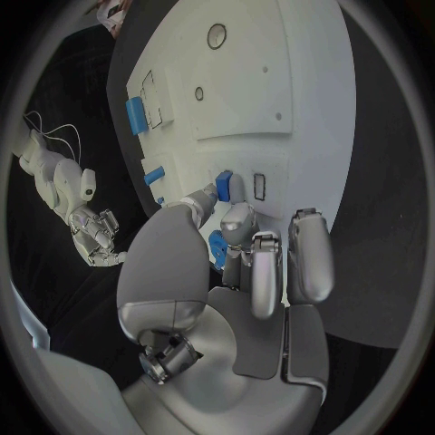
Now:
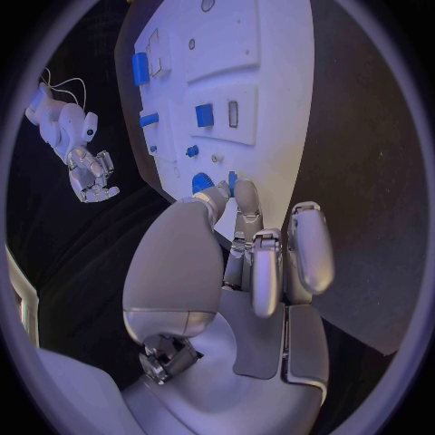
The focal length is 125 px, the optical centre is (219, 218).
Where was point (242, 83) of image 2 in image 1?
[272, 155]
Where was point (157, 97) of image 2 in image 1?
[160, 149]
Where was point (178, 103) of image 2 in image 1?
[186, 162]
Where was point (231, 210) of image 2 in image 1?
hidden
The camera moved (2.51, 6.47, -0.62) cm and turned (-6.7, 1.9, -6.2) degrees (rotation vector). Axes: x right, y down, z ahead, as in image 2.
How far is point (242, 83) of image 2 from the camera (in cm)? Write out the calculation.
Same point in image 1: (272, 155)
Lens distortion: too large to triangulate
Estimated depth ≈ 10.2 cm
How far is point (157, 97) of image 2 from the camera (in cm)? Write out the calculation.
Same point in image 1: (160, 149)
Lens distortion: too large to triangulate
Estimated depth ≈ 19.1 cm
